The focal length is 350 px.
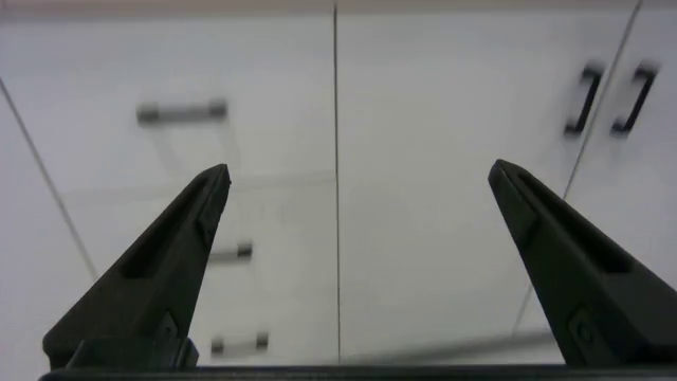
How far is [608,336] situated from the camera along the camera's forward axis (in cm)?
7.4

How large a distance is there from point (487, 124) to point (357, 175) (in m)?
0.199

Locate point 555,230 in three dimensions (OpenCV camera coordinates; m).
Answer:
(0.059, 0.009, 0.093)

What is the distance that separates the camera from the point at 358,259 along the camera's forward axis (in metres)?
0.578

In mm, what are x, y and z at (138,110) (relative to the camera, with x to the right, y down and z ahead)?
(-238, -104, 415)

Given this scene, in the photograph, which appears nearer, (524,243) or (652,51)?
(524,243)

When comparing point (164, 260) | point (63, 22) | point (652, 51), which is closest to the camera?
point (164, 260)

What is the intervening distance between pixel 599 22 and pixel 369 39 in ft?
1.006

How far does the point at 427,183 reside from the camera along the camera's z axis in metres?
0.527

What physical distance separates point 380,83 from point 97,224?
43.2 cm

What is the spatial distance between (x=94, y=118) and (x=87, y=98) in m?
0.023

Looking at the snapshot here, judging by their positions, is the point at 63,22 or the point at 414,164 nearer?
the point at 63,22

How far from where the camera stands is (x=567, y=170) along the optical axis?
1.841 feet

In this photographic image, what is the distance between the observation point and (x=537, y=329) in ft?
2.530

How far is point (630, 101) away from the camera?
1.683 ft

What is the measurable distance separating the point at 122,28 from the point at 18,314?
1.572ft

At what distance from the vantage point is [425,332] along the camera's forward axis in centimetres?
70.5

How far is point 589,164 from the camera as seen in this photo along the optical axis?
0.562 meters

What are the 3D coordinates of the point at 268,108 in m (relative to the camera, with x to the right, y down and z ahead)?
(-0.086, -0.110, 0.434)

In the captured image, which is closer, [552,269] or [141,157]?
[552,269]

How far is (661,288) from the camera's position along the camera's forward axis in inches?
2.95

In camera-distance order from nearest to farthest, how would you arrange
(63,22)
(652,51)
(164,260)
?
(164,260)
(63,22)
(652,51)

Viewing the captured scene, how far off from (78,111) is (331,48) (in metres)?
0.307
